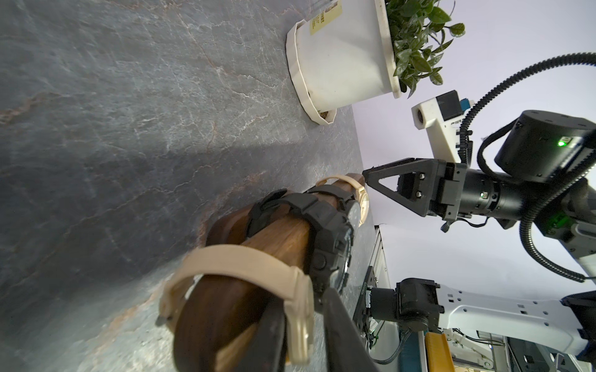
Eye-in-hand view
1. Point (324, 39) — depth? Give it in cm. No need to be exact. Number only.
29
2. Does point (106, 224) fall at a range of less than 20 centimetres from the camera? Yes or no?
yes
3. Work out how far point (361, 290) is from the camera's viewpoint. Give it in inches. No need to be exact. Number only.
19
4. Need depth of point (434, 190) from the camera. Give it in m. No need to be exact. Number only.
0.23
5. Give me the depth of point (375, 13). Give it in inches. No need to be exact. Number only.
10
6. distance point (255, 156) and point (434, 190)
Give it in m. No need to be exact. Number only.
0.20
